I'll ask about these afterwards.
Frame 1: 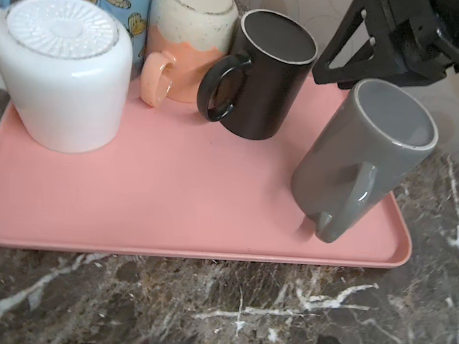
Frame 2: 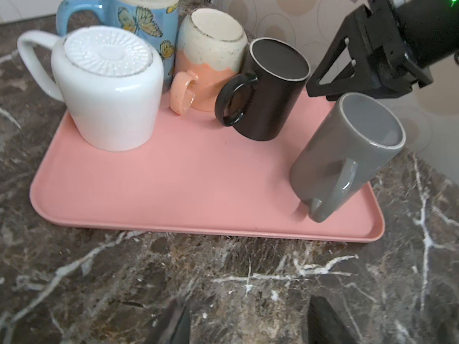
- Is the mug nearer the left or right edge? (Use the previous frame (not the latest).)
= right
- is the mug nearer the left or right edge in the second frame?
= right
